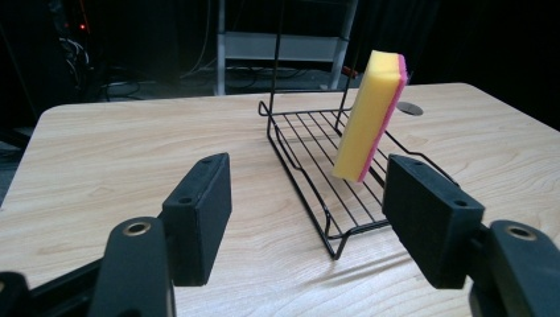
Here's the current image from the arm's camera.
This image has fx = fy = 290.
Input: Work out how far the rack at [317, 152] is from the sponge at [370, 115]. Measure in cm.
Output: 14.0
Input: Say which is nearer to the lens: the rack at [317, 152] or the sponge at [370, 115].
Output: sponge
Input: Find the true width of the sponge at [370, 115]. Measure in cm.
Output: 3.0
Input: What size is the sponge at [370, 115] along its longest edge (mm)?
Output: 123
